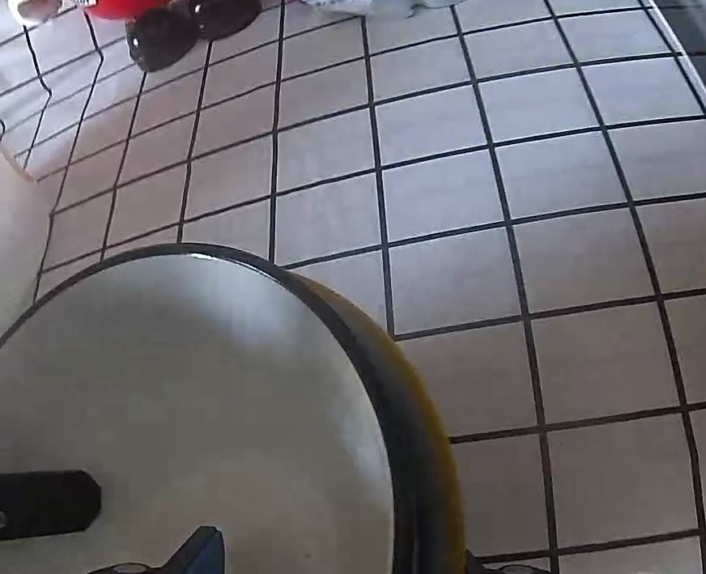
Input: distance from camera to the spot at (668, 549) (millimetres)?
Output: 149 mm
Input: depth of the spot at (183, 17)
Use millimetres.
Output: 341 mm
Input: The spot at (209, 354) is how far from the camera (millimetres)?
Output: 148 mm
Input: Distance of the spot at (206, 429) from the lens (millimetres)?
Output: 152 mm
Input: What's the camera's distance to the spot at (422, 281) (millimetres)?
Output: 220 mm
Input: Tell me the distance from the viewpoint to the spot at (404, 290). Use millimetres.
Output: 221 mm
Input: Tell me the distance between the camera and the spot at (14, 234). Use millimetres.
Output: 269 mm
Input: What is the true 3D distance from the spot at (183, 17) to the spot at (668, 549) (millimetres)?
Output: 369 mm
